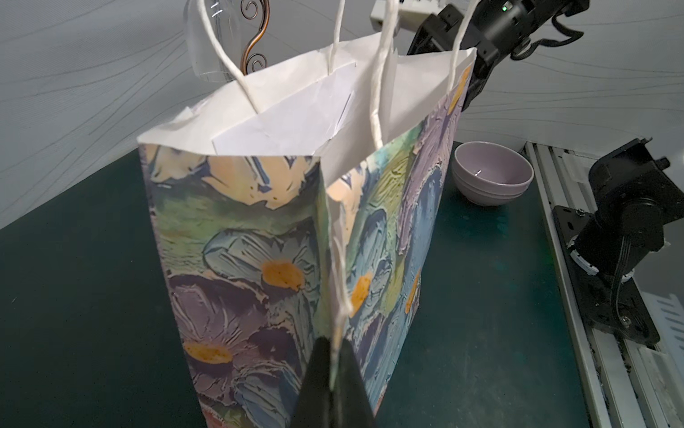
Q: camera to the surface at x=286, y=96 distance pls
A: 185 mm.
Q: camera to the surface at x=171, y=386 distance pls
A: 286 mm.
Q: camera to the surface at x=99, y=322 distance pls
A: 320 mm.
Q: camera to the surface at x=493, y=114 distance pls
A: 635 mm.
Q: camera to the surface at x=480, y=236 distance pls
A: 448 mm.
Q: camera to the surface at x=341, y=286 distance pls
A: 86 mm.
